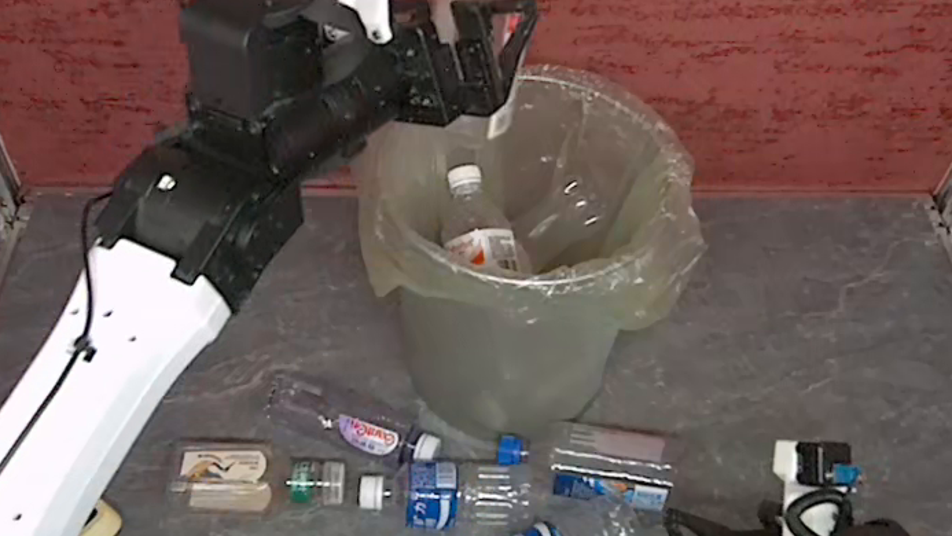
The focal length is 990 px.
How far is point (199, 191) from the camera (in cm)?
50.2
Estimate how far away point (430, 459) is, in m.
0.97
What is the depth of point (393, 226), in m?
0.83
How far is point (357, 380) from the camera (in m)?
1.07
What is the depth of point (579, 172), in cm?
98.2
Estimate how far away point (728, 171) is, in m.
1.24
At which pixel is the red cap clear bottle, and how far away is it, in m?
(565, 208), 0.972 m
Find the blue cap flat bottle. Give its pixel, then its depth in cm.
(632, 465), 99.6 cm
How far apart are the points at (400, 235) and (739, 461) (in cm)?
44.7
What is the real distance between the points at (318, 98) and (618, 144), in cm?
45.2
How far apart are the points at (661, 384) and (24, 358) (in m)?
0.70
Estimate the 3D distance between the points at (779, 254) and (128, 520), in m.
0.78
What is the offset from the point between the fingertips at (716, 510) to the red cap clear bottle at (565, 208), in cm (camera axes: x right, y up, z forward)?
-10.7, 26.3, 14.4
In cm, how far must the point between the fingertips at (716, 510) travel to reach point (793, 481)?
11.3
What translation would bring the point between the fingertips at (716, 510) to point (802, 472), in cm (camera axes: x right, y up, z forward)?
3.3, 5.1, -10.6
